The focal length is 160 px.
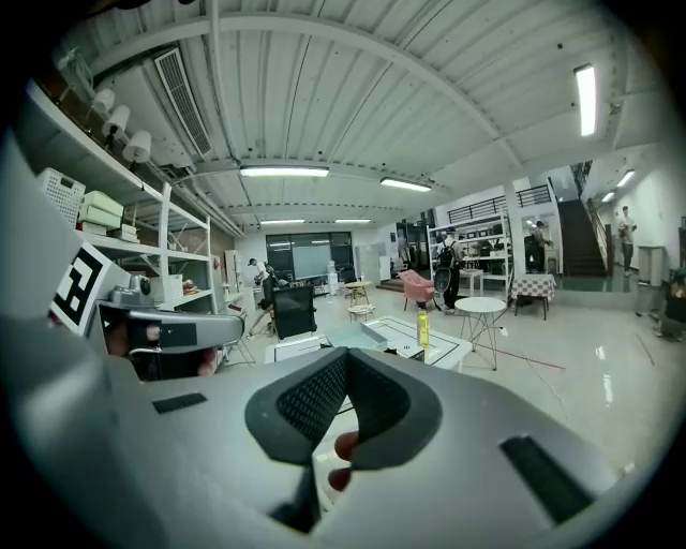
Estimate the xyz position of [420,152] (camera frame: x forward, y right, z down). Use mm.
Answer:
(2187, 1195, -1927)

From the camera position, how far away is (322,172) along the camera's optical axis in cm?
208.7

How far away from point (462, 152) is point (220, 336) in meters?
3.48

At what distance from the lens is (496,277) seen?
8.311 ft

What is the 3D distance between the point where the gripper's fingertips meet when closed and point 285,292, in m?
1.72

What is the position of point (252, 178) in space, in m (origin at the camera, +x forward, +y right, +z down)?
(2.512, -1.759, -1.696)

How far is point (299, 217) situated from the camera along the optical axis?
4.59m

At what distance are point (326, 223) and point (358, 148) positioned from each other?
3.07 meters

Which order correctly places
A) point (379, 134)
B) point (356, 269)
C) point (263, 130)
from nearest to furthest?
1. point (263, 130)
2. point (379, 134)
3. point (356, 269)

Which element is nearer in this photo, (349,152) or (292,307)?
(292,307)

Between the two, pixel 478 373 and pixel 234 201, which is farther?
pixel 234 201

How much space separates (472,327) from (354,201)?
12.807 feet

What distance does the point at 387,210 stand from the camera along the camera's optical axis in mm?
4817

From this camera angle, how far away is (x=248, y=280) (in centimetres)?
478.6

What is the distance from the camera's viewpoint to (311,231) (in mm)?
4945

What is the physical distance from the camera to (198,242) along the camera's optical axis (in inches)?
98.54

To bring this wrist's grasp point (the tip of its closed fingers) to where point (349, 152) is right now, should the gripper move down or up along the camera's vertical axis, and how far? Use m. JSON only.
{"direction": "up", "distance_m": 1.874}

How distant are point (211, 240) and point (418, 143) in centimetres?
470.6

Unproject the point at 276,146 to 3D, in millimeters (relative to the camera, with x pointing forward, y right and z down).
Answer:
(1843, -1006, -1741)

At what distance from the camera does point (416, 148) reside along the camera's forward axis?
2.09 meters

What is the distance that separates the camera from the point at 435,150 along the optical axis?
2095 mm

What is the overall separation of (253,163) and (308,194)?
1661 millimetres

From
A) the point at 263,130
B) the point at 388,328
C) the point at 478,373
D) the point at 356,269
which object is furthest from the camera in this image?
the point at 356,269

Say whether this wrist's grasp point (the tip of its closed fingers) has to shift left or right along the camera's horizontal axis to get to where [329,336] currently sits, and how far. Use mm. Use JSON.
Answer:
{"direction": "left", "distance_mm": 59}

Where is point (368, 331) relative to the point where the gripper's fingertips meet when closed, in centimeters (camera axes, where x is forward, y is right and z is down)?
(48.3, 8.5, 18.0)

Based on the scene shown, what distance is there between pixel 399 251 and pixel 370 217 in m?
1.45

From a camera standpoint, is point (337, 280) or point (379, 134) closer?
point (379, 134)
